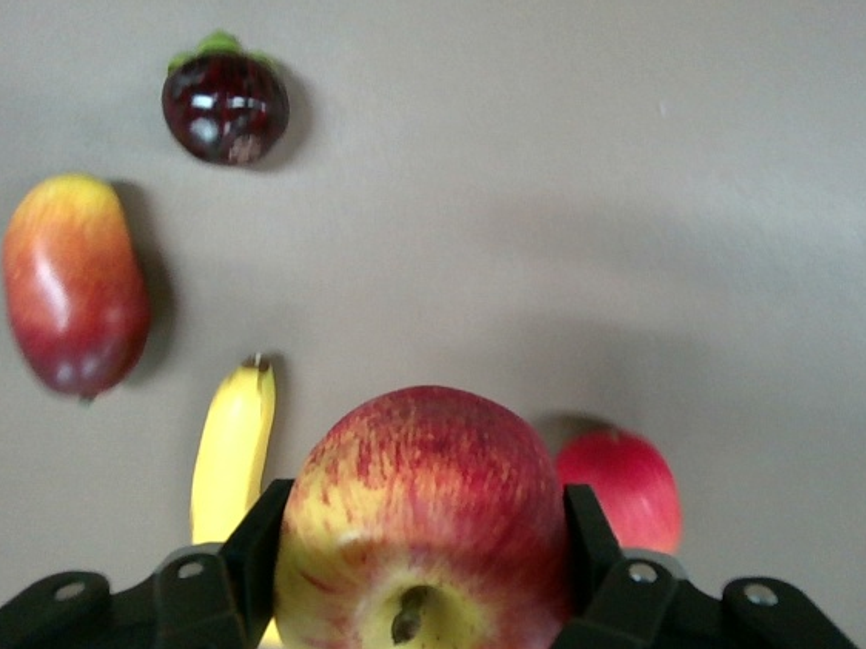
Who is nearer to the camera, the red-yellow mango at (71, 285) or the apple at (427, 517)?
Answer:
apple
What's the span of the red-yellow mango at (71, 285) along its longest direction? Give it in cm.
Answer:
11.4
